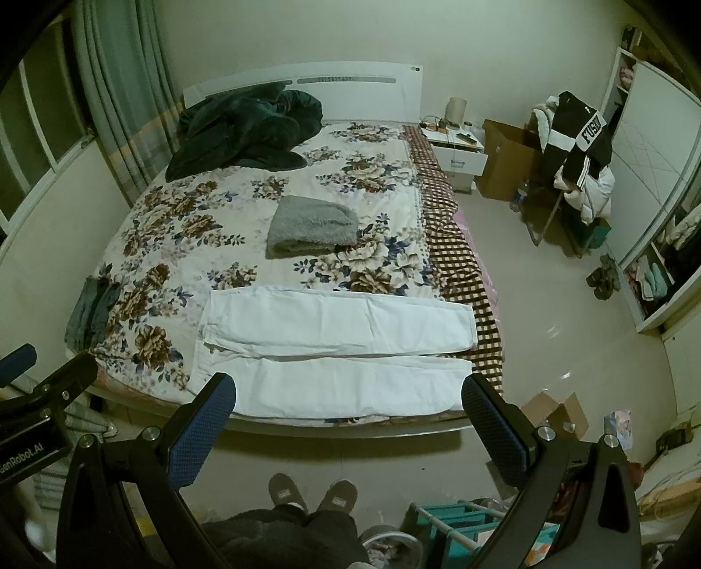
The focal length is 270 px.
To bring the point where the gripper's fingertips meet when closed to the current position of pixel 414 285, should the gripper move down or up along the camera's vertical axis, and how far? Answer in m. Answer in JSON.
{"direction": "up", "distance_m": 0.069}

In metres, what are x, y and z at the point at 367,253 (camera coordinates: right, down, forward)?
(0.066, -0.139, 0.874)

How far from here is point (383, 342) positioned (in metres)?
0.71

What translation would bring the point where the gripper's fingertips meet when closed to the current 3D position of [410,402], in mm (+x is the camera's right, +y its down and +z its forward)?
(157, 231, 503)

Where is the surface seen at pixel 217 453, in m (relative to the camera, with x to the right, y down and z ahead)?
(-0.569, 0.689, 0.937)

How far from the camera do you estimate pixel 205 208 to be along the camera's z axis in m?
1.03

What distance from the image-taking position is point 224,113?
108.7 cm

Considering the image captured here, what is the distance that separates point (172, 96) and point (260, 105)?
1.13m

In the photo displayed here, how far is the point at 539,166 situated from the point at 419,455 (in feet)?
7.02

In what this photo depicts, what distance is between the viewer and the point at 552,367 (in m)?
1.18

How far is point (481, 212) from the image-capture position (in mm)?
1843

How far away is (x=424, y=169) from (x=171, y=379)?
54.80 inches

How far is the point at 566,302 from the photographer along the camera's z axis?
1.41 meters

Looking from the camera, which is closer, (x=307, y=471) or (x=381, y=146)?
(x=307, y=471)

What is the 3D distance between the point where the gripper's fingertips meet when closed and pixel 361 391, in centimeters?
56.0

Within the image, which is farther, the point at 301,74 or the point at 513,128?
the point at 513,128

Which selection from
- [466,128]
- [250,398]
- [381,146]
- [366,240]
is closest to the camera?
[250,398]

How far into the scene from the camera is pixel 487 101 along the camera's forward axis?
1.53 metres

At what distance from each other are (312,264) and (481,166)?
61.39 inches

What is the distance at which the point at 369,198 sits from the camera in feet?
3.47

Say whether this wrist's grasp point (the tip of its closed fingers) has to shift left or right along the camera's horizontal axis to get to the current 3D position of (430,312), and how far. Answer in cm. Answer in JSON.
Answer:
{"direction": "right", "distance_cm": 23.9}

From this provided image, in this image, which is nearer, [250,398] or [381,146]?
[250,398]

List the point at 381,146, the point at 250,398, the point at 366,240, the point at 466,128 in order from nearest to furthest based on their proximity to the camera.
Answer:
the point at 250,398
the point at 366,240
the point at 381,146
the point at 466,128

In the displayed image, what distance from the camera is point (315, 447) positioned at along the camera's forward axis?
39.18 inches

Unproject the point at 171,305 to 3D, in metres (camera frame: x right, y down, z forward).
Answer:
(-0.581, 0.029, 0.757)

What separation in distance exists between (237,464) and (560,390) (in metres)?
1.68

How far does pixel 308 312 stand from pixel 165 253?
66.2cm
